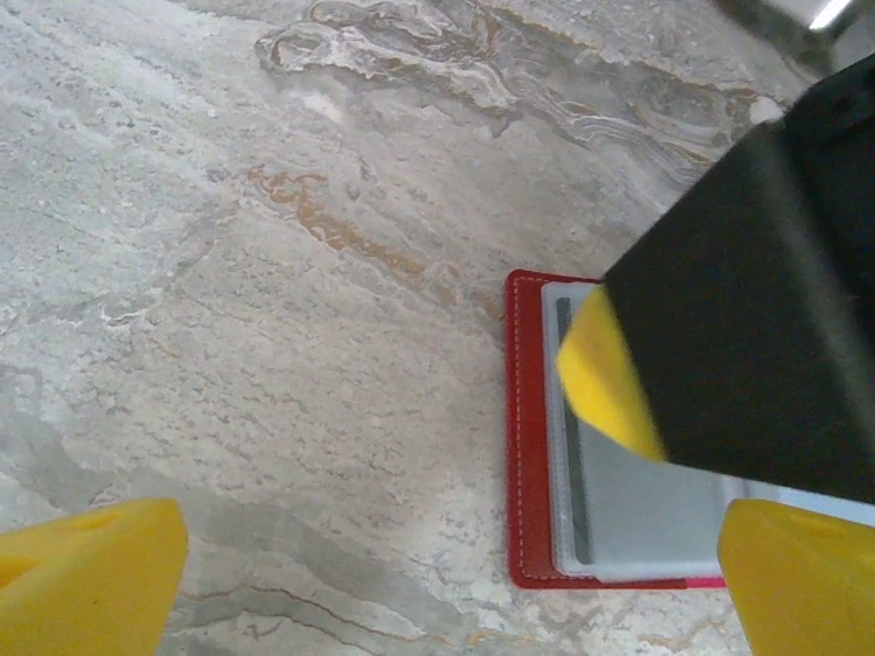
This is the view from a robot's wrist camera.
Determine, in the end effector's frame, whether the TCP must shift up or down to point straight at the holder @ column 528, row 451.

Move the gripper down.

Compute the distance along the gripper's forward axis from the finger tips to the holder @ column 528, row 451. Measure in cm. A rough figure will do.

About 7 cm, forward only.

